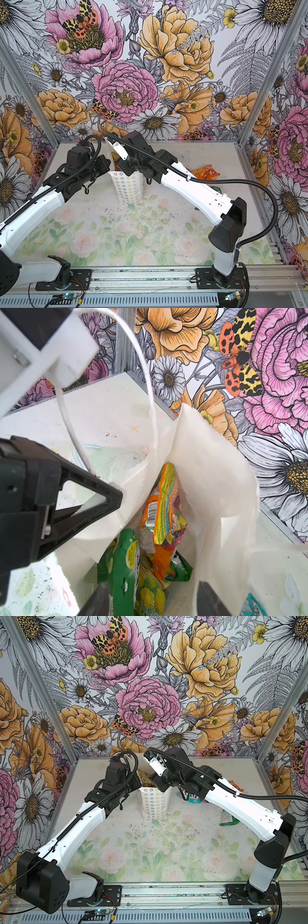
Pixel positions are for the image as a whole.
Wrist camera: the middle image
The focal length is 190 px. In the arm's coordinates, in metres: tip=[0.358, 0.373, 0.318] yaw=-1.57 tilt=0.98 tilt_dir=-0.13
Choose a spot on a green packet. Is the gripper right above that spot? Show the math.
Green packet: at (121, 569)
Spot straight below the gripper: (126, 594)
Gap right in the image ≈ -0.008 m
Gap up in the image ≈ 0.024 m
Image right, in the arm's axes = (cos(yaw), sin(yaw)) = (cos(-1.57), sin(-1.57)) = (0.001, -1.000)
Image up, in the arm's axes = (-sin(yaw), cos(yaw)) = (1.000, 0.001)
Move = gap right × image right + gap up × image up = -0.008 × (0.001, -1.000) + 0.024 × (1.000, 0.001) = (0.024, 0.008) m
Goal = tip + move = (0.358, 0.373) + (0.024, 0.008) = (0.382, 0.381) m
Distance to move = √(0.024² + 0.008²) = 0.025 m
Lined up (within 0.02 m)? 0.025 ≥ 0.02, so no
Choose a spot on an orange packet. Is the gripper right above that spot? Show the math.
Orange packet: at (163, 504)
Spot straight below the gripper: (126, 594)
Gap right in the image ≈ 0.041 m
Gap up in the image ≈ 0.101 m
Image right, in the arm's axes = (cos(yaw), sin(yaw)) = (cos(-1.57), sin(-1.57)) = (0.001, -1.000)
Image up, in the arm's axes = (-sin(yaw), cos(yaw)) = (1.000, 0.001)
Move = gap right × image right + gap up × image up = 0.041 × (0.001, -1.000) + 0.101 × (1.000, 0.001) = (0.101, -0.041) m
Goal = tip + move = (0.358, 0.373) + (0.101, -0.041) = (0.459, 0.332) m
Distance to move = √(0.101² + (-0.041)²) = 0.109 m
Lined up (within 0.02 m)? 0.109 ≥ 0.02, so no
